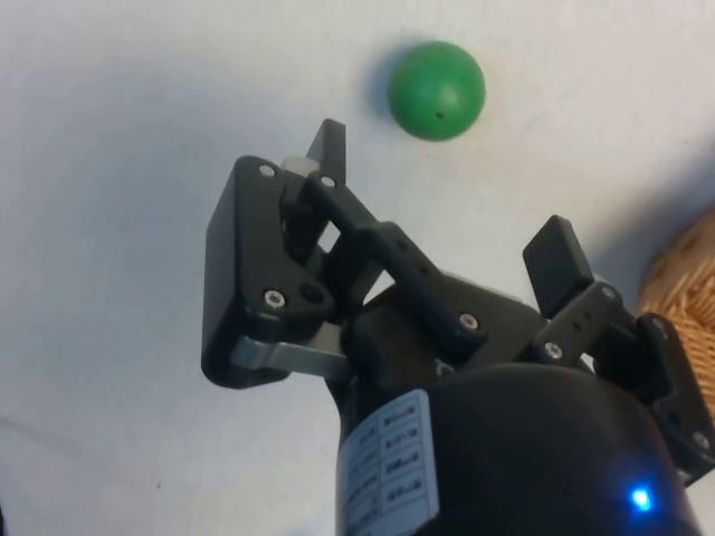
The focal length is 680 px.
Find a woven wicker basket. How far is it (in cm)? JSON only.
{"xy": [678, 287], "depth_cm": 33.7}
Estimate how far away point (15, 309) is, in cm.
41.4
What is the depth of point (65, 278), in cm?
40.1
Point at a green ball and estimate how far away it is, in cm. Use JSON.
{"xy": [436, 92], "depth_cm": 29.4}
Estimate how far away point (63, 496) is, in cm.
53.3
